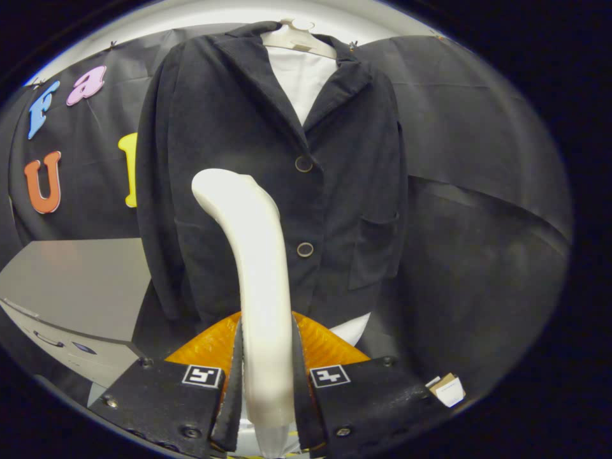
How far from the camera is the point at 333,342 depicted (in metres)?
0.093

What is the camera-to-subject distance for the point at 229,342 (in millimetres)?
87

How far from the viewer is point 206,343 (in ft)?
0.266

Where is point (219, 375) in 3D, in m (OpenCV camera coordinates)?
(-0.028, 0.062, 0.051)

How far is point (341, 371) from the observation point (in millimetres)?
60

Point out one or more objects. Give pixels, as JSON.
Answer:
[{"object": "hanging dark jacket", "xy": [240, 127]}, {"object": "hanger", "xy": [298, 38]}, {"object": "white steamer", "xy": [256, 268]}]

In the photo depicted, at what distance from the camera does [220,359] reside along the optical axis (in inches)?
2.74

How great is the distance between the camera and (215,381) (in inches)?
1.84

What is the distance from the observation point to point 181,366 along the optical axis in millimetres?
51

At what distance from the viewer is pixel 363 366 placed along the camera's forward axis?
0.061m
